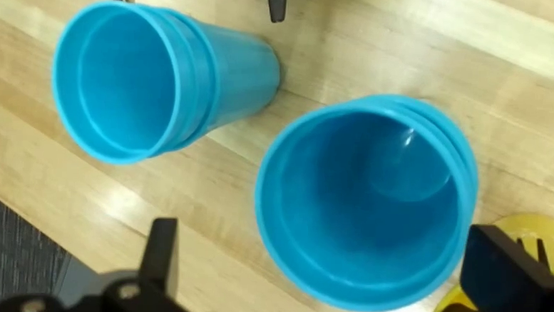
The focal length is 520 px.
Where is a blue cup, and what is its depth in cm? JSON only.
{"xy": [367, 183], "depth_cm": 32.2}
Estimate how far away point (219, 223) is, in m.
0.419
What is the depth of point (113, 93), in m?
0.278
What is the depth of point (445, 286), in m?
0.338
